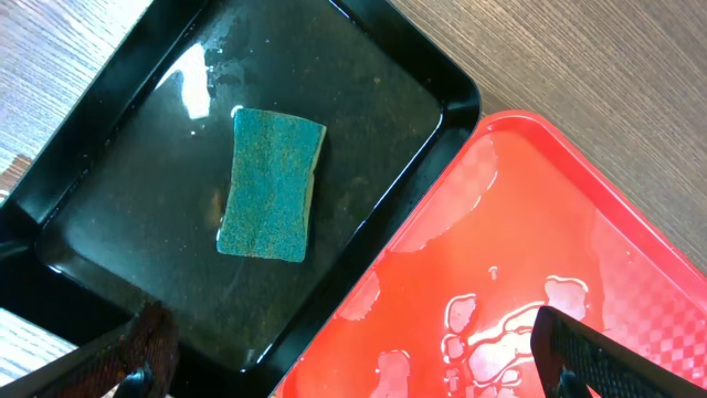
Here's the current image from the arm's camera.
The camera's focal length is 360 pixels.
### I'm about to grab the green sponge. How wide is it?
5.0 centimeters.

### The green sponge: how long?
9.2 centimeters.

### What's the distance to the black tray from the camera position?
26.0 centimeters.

